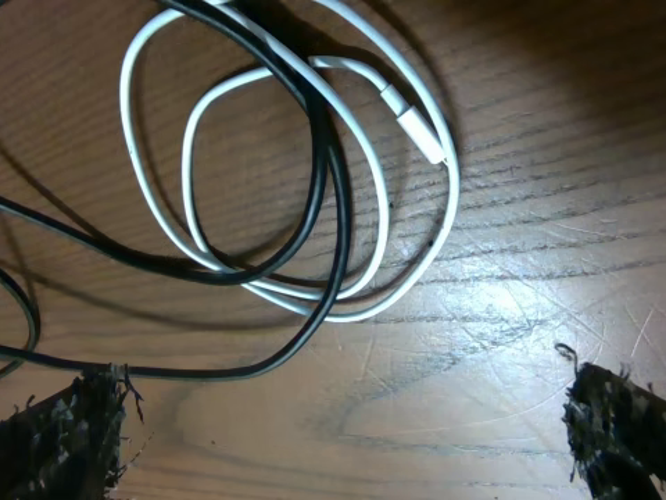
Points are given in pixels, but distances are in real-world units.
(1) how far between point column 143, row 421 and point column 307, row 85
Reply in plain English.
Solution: Around 8.0 in, point to point.
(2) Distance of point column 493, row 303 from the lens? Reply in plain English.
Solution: About 5.8 in from the camera.
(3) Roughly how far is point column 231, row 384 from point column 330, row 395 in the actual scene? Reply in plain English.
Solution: Close to 1.9 in.
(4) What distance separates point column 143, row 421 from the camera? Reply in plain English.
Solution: Maybe 9.5 in.
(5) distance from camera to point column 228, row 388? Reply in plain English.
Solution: The depth is 8.2 in.
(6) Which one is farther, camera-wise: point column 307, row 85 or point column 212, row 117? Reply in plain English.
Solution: The farther one is point column 212, row 117.
